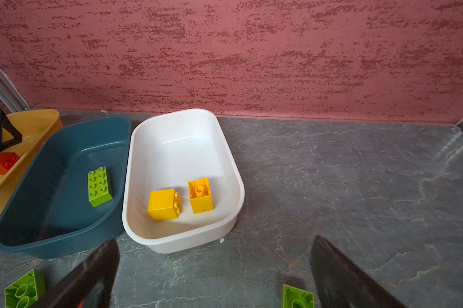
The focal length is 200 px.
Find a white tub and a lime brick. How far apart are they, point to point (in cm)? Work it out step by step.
White tub: at (183, 120), depth ≈ 41.5 cm
Lime brick: at (297, 302), depth ≈ 21.3 cm
Difference across the image ≈ 25.3 cm
Depth difference = 41.5 − 21.3 = 20.2 cm
Total distance = √(difference across the image² + depth difference²) = √(25.3² + 20.2²) = 32.4 cm
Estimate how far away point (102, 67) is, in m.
0.50
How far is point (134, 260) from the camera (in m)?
0.27
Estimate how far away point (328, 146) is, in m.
0.39
